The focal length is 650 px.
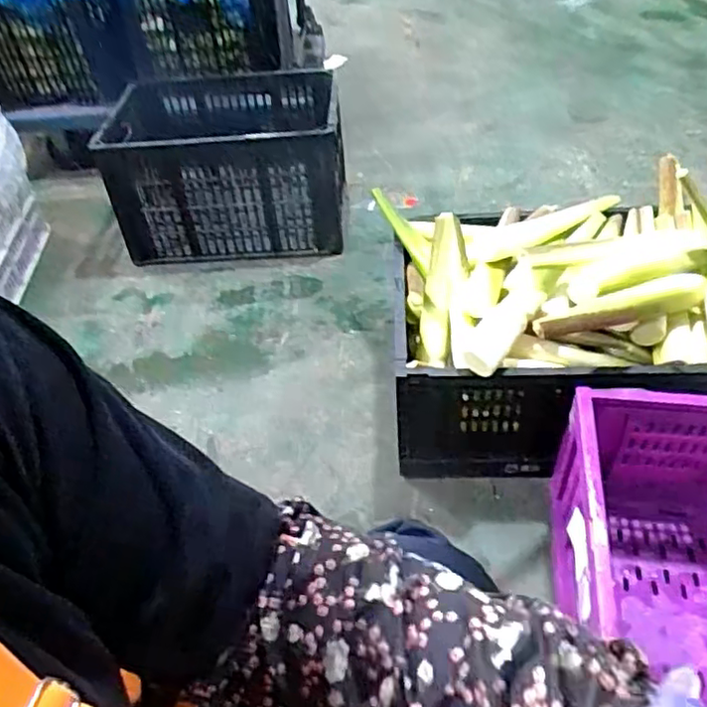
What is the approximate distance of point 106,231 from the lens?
5.291ft

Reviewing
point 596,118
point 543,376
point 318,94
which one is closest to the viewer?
point 543,376

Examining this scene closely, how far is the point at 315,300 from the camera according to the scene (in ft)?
4.493

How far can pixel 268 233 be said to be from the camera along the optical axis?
149.4 cm

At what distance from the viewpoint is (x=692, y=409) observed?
2.553 ft

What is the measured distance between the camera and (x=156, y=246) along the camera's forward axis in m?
1.459

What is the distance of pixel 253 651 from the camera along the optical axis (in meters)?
0.329

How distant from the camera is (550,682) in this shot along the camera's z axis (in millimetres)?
249

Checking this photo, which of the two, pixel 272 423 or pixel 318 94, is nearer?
pixel 272 423

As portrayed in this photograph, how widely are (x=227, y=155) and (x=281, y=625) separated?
1.217 meters

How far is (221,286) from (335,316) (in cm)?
28.3

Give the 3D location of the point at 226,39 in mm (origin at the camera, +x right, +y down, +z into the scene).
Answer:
(-314, -779, 1616)

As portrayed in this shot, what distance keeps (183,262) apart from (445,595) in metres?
1.303

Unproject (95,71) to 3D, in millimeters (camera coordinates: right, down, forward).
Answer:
(-666, -727, 1685)

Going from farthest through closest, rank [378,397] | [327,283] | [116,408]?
[327,283], [378,397], [116,408]

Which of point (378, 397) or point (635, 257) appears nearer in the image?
point (635, 257)

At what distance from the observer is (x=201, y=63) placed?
1672mm

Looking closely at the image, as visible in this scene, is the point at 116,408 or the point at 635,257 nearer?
the point at 116,408

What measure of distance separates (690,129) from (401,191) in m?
0.775

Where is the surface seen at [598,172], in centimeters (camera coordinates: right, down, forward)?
(63.4, -46.9, 168.9)

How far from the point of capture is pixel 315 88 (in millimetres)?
1576

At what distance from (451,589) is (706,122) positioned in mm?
1817

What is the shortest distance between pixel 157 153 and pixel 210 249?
0.795ft
